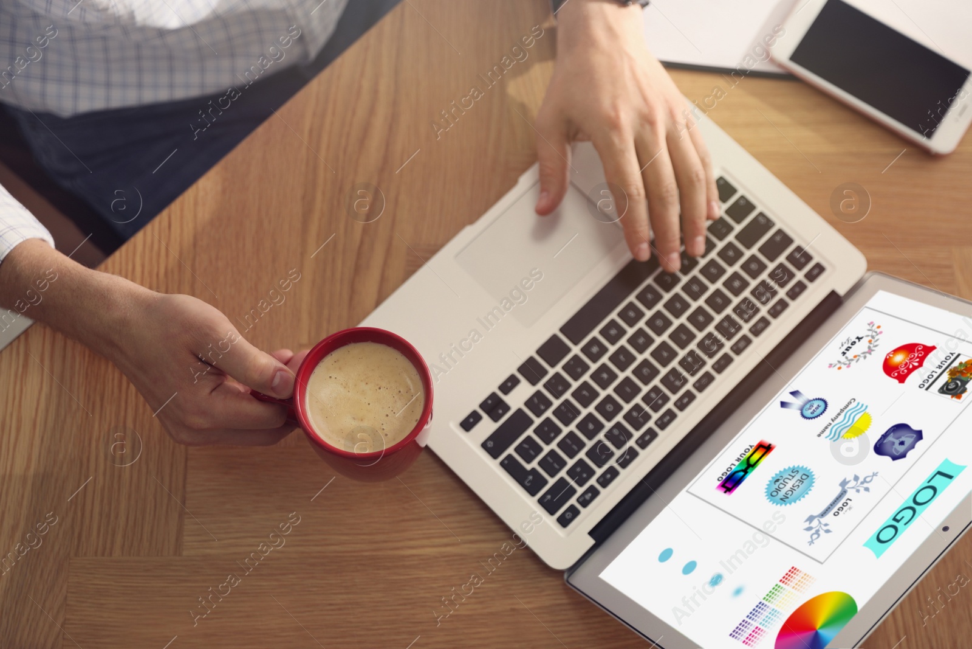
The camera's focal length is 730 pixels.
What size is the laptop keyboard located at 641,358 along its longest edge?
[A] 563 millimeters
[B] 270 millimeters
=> B
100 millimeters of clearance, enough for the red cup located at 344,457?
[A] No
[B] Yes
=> B
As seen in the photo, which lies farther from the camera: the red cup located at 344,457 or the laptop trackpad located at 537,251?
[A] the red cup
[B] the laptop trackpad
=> B
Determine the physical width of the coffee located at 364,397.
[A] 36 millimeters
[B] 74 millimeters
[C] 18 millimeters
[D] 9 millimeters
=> B
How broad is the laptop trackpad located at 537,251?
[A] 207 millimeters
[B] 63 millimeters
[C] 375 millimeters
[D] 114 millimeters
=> D
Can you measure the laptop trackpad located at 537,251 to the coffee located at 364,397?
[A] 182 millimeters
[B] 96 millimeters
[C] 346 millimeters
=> A
